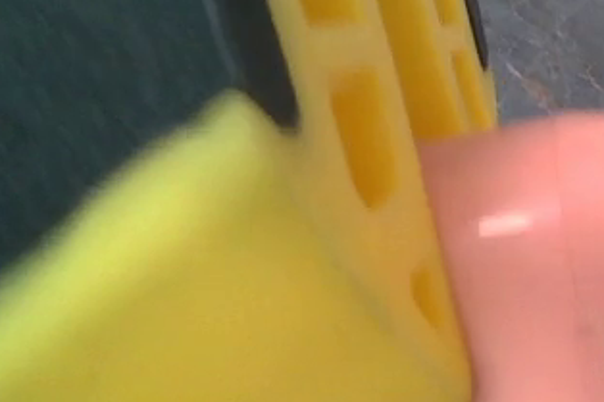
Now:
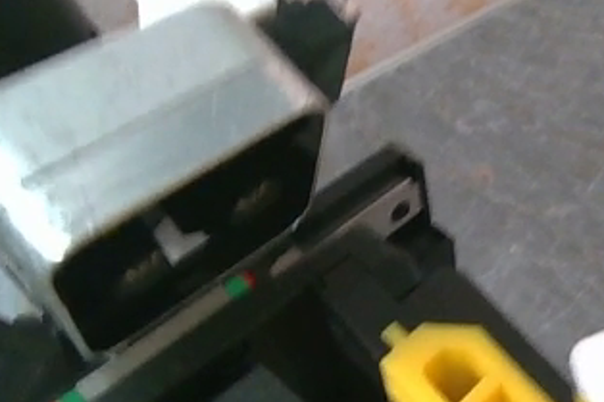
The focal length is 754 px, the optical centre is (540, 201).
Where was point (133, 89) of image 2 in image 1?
out of view
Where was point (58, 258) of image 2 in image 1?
moved
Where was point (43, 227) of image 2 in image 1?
moved
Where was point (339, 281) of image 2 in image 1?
moved
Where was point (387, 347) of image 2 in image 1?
out of view
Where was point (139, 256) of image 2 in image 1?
on the gripper
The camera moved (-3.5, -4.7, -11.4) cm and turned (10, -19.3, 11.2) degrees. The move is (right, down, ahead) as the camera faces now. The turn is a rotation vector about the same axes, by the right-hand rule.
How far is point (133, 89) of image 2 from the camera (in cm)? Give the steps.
Same point in image 1: out of view, so can't triangulate
Depth ≈ 9.5 cm
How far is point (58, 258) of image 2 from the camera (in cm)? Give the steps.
Same point in image 1: it moved, so can't triangulate
Depth ≈ 8.6 cm
